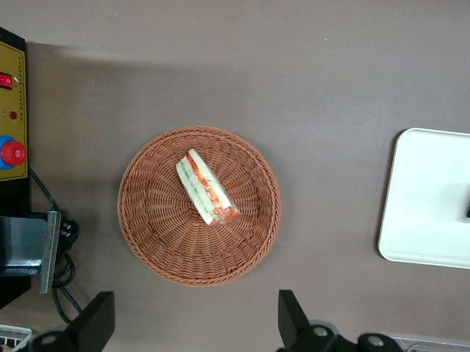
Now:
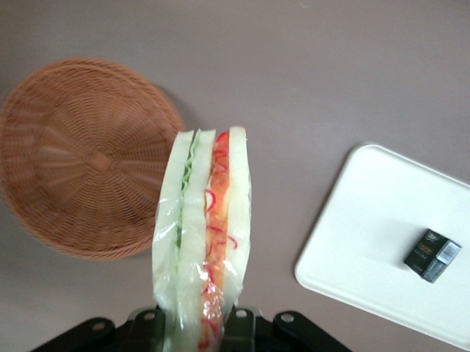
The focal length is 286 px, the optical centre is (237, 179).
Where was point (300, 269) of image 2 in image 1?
[382, 247]
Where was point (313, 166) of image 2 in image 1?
[368, 159]
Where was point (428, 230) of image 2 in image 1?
out of view
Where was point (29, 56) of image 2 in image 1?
[123, 139]
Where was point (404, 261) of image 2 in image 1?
[466, 215]
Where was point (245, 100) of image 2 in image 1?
[300, 123]
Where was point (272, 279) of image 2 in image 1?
[360, 261]
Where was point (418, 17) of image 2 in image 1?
[418, 20]
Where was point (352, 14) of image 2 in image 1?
[365, 33]
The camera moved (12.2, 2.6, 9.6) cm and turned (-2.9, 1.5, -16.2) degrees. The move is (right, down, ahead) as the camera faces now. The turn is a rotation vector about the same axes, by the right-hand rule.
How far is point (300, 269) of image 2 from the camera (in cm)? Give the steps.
Same point in image 1: (382, 247)
Lens distortion: small
Corrected for the turn = (382, 247) rotated by (2.9, -1.5, 16.2) degrees = (349, 267)
Disparity in x = 349 - 300 = 49 px
Pixels from centre = 349 - 237 = 112 px
Depth = (focal length * move right - pixels from centre * move ahead) / disparity = (286 * 12.2 - 112 * 9.6) / 49 = (3489.2 - 1075.2) / 49 = 2414 / 49 = 49.3 cm
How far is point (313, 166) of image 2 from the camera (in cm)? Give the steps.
Same point in image 1: (368, 159)
Lens distortion: small
Corrected for the turn = (368, 159) rotated by (2.9, -1.5, 16.2) degrees = (362, 181)
Disparity in x = 362 - 313 = 49 px
Pixels from centre = 362 - 237 = 125 px
Depth = (focal length * move right - pixels from centre * move ahead) / disparity = (286 * 12.2 - 125 * 9.6) / 49 = (3489.2 - 1200) / 49 = 2289.2 / 49 = 46.7 cm
